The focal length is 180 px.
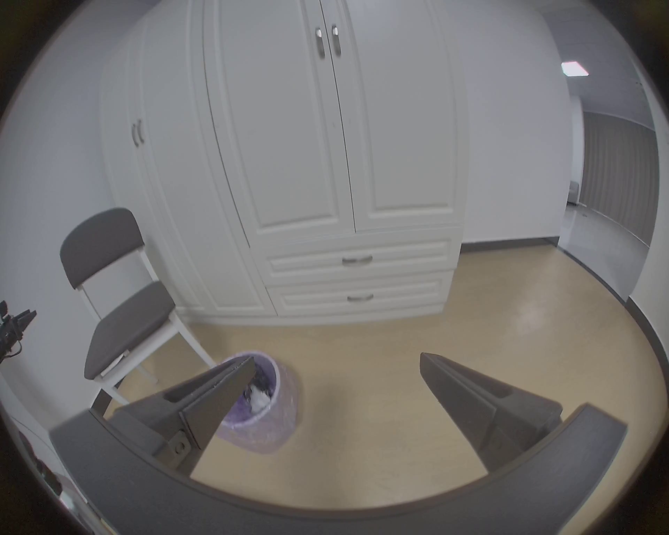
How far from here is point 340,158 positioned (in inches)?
18.87

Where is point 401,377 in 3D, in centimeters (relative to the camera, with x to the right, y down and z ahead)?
(24.8, 39.7, 57.7)

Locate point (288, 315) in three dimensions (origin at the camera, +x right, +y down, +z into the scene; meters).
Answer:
(-0.216, 0.222, 0.833)

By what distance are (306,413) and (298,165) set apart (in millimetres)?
807

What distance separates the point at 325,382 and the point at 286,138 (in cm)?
82.8

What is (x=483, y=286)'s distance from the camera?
2.875 ft

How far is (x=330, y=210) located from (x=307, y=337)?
0.574m

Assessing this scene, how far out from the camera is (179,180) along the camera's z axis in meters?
0.506

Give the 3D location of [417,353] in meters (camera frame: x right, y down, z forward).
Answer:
(0.335, 0.339, 0.643)

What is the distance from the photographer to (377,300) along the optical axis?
75.1 cm

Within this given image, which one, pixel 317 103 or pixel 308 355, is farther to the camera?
pixel 308 355

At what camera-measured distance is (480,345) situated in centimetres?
59.4

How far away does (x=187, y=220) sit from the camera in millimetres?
594

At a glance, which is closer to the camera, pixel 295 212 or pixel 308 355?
pixel 295 212

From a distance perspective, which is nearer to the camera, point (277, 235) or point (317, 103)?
point (317, 103)

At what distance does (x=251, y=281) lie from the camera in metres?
0.737

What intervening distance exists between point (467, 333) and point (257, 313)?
0.986 meters

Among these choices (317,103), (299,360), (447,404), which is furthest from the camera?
(299,360)

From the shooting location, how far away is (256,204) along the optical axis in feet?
1.850

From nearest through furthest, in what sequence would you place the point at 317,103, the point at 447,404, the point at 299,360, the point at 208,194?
the point at 447,404 → the point at 317,103 → the point at 208,194 → the point at 299,360

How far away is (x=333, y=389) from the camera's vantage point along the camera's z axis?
578mm

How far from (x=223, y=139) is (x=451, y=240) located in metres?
0.846

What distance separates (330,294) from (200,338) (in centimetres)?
81.5
